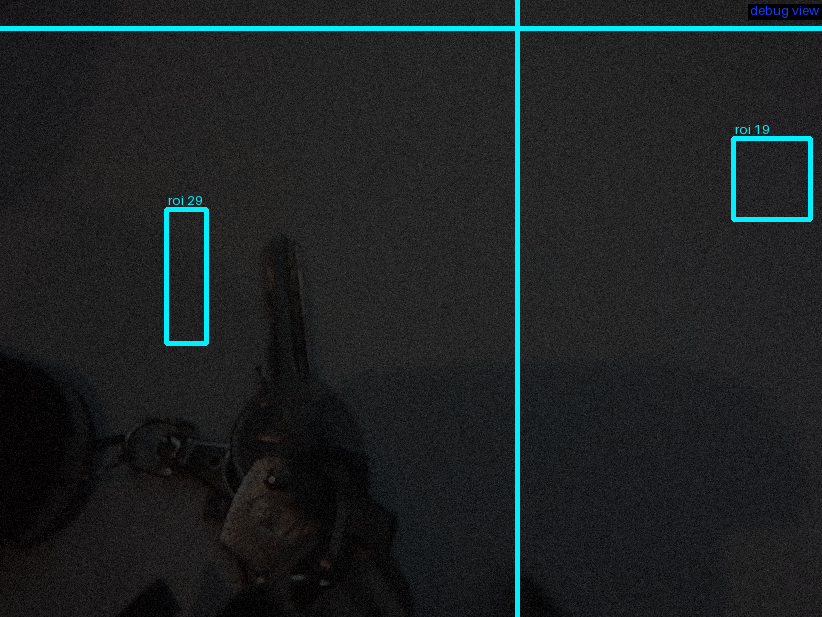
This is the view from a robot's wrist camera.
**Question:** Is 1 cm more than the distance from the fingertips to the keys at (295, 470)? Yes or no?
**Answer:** No.

